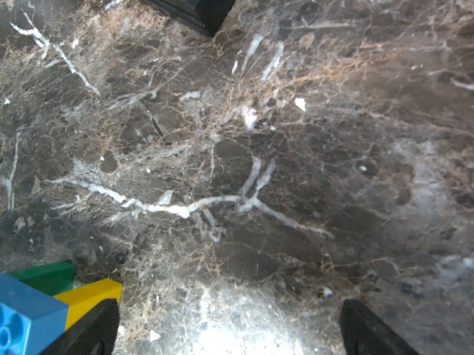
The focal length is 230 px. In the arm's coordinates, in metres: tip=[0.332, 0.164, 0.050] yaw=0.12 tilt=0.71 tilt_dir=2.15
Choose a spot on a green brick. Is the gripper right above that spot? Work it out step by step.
Green brick: at (50, 278)
Where the gripper would land: (254, 283)
Error right in the image ≈ -0.145 m
Error up in the image ≈ -0.006 m, after correcting for the viewing angle (in raw pixels, the point is above the landing spot)
Image right, in the arm's axes = (cos(yaw), sin(yaw)) = (cos(0.12), sin(0.12)) = (0.993, 0.120)
Image up, in the arm's axes = (-sin(yaw), cos(yaw)) = (-0.120, 0.993)
Move = error right × image right + error up × image up = -0.145 × (0.993, 0.120) + (-0.006) × (-0.120, 0.993) = (-0.143, -0.023) m
New position = tip + move = (0.332, 0.164) + (-0.143, -0.023) = (0.189, 0.141) m
Distance to move = √((-0.143)² + (-0.023)²) = 0.145 m
Lined up (within 0.02 m)? 0.145 ≥ 0.02, so no
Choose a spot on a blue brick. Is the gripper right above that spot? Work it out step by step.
Blue brick: at (13, 319)
Where the gripper would land: (254, 283)
Error right in the image ≈ -0.106 m
Error up in the image ≈ -0.012 m
Image right, in the arm's axes = (cos(yaw), sin(yaw)) = (cos(0.12), sin(0.12)) = (0.993, 0.120)
Image up, in the arm's axes = (-sin(yaw), cos(yaw)) = (-0.120, 0.993)
Move = error right × image right + error up × image up = -0.106 × (0.993, 0.120) + (-0.012) × (-0.120, 0.993) = (-0.104, -0.025) m
New position = tip + move = (0.332, 0.164) + (-0.104, -0.025) = (0.228, 0.139) m
Distance to move = √((-0.104)² + (-0.025)²) = 0.107 m
Lined up (within 0.02 m)? 0.107 ≥ 0.02, so no
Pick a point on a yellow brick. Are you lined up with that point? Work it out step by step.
Yellow brick: at (84, 297)
Where the gripper would land: (254, 283)
Error right in the image ≈ -0.099 m
Error up in the image ≈ -0.011 m
Image right, in the arm's axes = (cos(yaw), sin(yaw)) = (cos(0.12), sin(0.12)) = (0.993, 0.120)
Image up, in the arm's axes = (-sin(yaw), cos(yaw)) = (-0.120, 0.993)
Move = error right × image right + error up × image up = -0.099 × (0.993, 0.120) + (-0.011) × (-0.120, 0.993) = (-0.097, -0.023) m
New position = tip + move = (0.332, 0.164) + (-0.097, -0.023) = (0.235, 0.141) m
Distance to move = √((-0.097)² + (-0.023)²) = 0.100 m
Lined up (within 0.02 m)? 0.100 ≥ 0.02, so no
